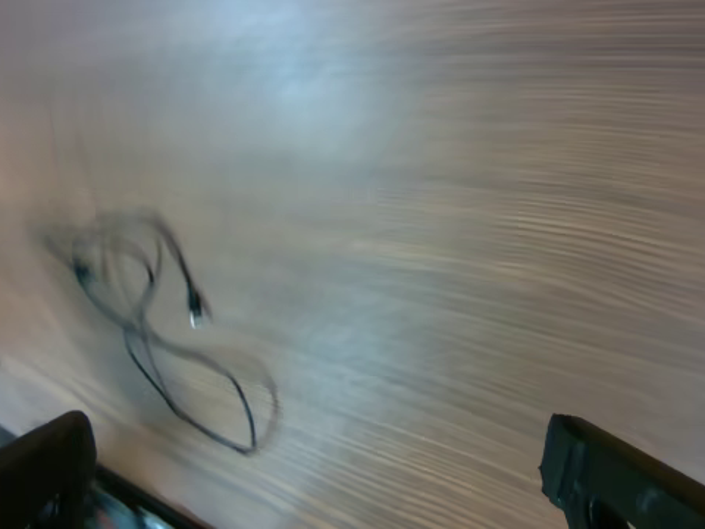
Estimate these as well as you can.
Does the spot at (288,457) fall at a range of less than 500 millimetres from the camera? Yes
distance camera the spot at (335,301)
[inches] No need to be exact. 12 inches
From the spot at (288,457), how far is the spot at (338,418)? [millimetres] 80 millimetres
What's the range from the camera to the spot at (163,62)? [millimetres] 316 millimetres
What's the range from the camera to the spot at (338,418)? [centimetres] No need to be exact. 35 centimetres
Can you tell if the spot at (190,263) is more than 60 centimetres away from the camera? No
